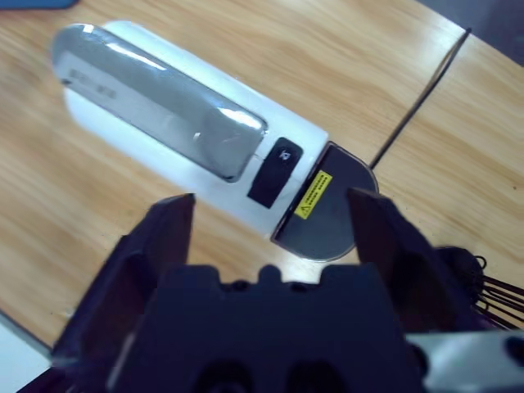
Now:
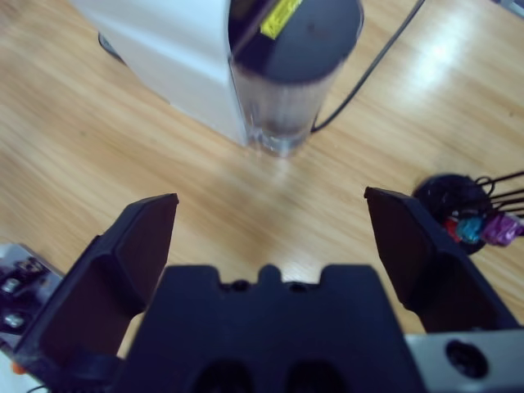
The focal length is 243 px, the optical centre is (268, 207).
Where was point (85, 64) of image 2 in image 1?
hidden
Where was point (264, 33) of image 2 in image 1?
[297, 214]
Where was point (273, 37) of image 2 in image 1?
[305, 217]
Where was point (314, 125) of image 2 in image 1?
hidden
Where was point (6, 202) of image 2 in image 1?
[70, 271]
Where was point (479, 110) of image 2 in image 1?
[483, 184]
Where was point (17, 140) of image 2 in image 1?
[71, 217]
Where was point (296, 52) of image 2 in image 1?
[323, 231]
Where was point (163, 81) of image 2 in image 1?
hidden
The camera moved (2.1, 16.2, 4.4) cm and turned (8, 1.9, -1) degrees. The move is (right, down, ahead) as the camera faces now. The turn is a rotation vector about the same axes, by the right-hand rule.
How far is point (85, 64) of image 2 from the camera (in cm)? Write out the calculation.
Same point in image 1: hidden, so can't triangulate
Estimated depth ≈ 35.4 cm
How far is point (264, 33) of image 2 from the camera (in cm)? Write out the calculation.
Same point in image 1: (297, 214)
Lens distortion: small
With the camera's turn undone = (297, 214) rotated by (-8, -1.9, 1) degrees = (289, 249)
Parallax in y = 249 - 33 = 216 px
Pixels from centre = 249 - 207 = 42 px
Depth = (focal length · move down - pixels from centre · move ahead) / parallax = (243 · 16.2 - 42 · 4.4) / 216 = (3936.6 - 184.8) / 216 = 3751.8 / 216 = 17.4 cm
